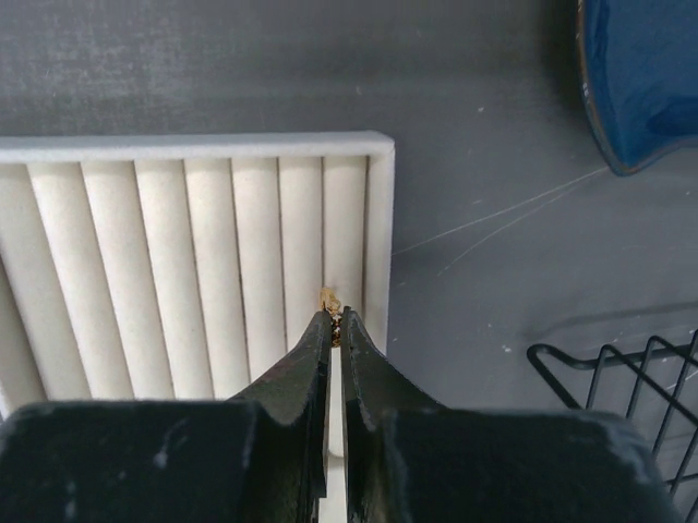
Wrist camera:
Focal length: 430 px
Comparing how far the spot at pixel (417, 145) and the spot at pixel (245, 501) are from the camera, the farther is the spot at pixel (417, 145).
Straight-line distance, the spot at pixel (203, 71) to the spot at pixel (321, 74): 4.0cm.
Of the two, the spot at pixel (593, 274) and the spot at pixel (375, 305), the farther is the spot at pixel (593, 274).
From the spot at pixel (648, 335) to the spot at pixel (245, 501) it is 26.7cm.
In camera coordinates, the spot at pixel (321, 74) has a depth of 14.9cm.
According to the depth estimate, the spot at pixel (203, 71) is 14.1cm from the camera.
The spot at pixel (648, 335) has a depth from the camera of 23.2cm.
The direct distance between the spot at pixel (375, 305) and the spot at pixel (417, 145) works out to 6.4cm.
